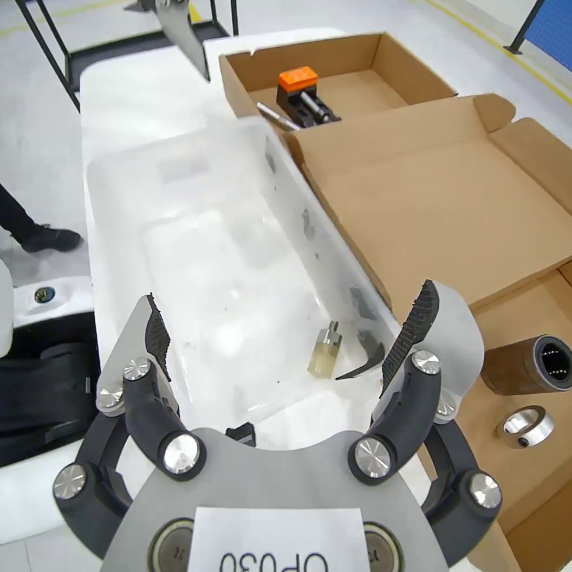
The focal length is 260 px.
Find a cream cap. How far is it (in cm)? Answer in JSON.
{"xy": [325, 352], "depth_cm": 26.2}
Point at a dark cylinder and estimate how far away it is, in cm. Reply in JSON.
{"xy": [536, 362], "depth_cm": 21.5}
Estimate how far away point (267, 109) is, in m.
0.429
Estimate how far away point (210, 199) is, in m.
0.360
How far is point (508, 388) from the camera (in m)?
0.247
